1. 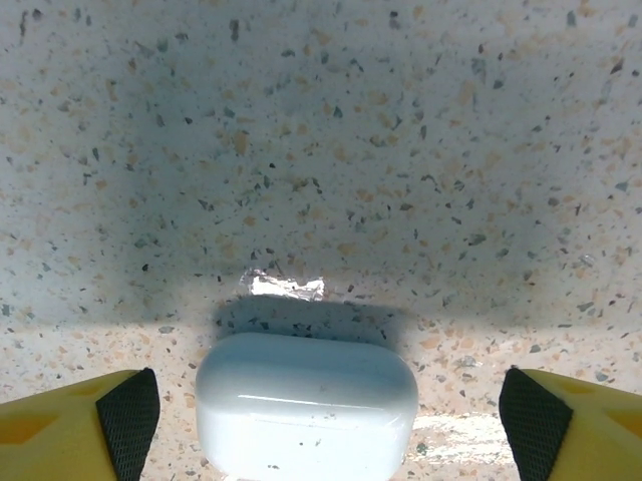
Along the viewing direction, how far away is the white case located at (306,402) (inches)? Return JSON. {"result_in": 3.9}
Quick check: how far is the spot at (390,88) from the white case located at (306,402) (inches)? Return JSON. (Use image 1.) {"result_in": 3.1}
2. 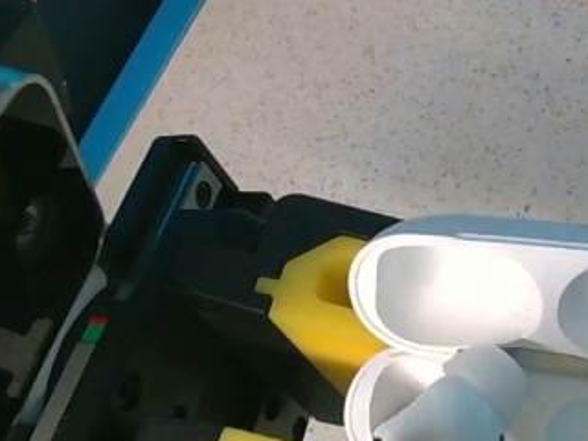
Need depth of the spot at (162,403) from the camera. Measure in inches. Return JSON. {"result_in": 5.2}
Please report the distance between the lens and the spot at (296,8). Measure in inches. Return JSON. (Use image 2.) {"result_in": 24.7}
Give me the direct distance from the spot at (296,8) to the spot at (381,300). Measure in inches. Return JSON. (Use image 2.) {"result_in": 21.8}
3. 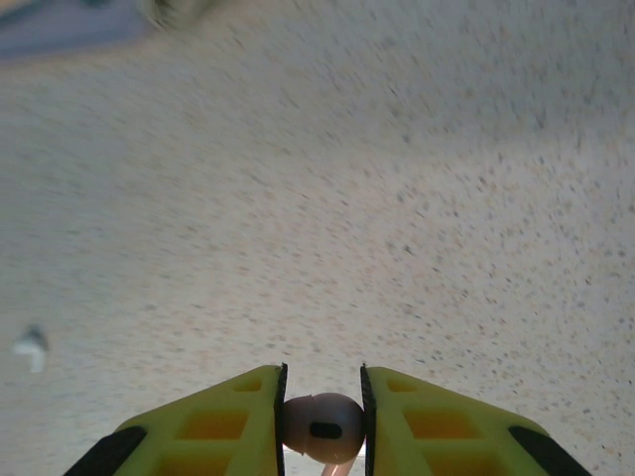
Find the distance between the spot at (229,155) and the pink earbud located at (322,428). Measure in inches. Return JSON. {"result_in": 8.6}
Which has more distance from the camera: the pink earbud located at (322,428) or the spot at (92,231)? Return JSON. {"result": "spot at (92,231)"}
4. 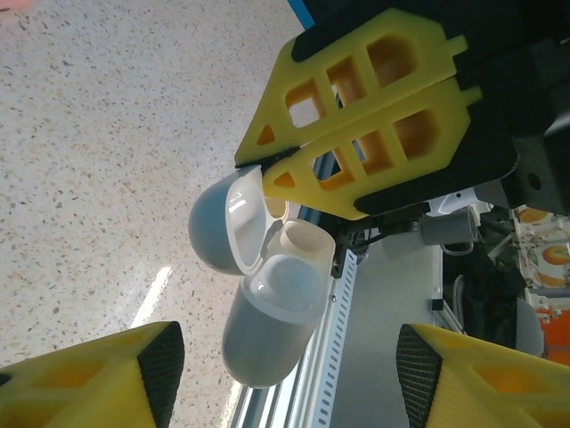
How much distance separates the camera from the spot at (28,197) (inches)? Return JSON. {"result_in": 8.9}
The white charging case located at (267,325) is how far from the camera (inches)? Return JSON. {"result_in": 3.0}
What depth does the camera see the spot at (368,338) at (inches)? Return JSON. {"result_in": 22.2}
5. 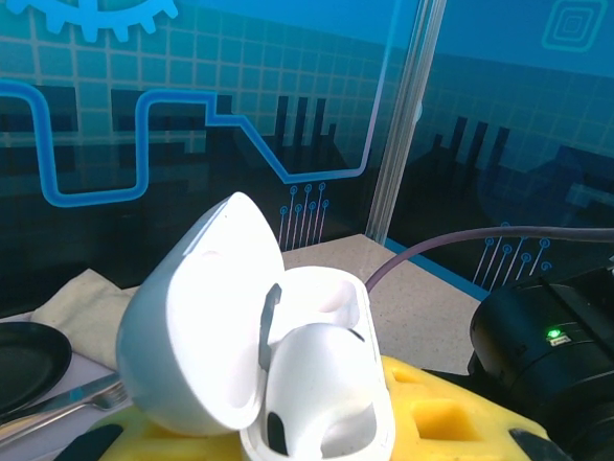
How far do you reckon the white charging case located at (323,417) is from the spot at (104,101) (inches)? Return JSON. {"result_in": 21.9}
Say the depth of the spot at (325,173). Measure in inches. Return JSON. {"result_in": 32.0}
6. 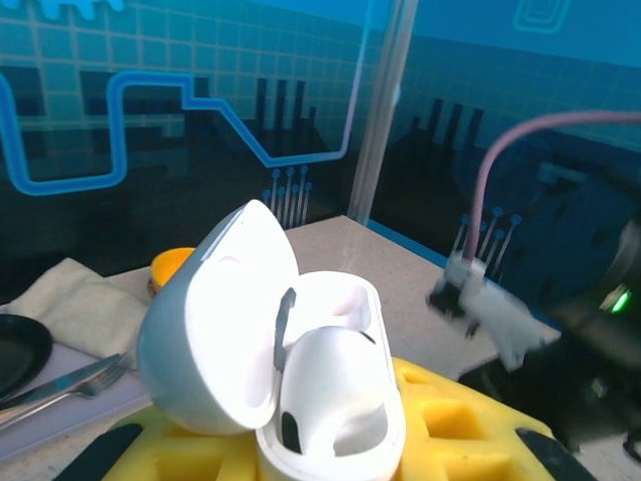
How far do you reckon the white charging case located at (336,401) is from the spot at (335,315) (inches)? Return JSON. {"result_in": 1.6}
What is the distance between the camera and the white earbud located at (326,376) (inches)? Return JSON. {"result_in": 2.0}
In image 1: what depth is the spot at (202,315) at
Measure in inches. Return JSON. {"result_in": 4.4}
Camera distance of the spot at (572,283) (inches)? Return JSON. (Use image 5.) {"result_in": 7.1}
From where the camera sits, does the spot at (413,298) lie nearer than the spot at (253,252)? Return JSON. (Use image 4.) {"result": false}
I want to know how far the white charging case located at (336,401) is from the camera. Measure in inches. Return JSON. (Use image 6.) {"result_in": 2.0}
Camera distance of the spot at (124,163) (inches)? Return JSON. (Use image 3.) {"result_in": 11.5}
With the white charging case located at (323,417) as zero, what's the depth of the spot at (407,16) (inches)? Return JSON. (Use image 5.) {"result_in": 29.0}
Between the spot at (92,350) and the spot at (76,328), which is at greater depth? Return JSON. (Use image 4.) {"result": "spot at (76,328)"}
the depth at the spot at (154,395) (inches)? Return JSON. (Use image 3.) {"result_in": 11.2}
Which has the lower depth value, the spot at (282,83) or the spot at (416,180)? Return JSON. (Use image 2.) {"result": "spot at (416,180)"}
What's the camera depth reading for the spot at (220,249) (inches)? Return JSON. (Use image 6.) {"result_in": 2.4}
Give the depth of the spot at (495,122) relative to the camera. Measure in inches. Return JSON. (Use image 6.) {"result_in": 28.1}
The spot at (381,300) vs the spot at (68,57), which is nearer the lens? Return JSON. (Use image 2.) {"result": "spot at (381,300)"}
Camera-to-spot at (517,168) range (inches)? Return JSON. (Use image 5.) {"result_in": 28.7}
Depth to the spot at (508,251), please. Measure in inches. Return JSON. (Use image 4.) {"result_in": 118.5}
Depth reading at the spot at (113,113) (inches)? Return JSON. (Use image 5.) {"result_in": 20.4}
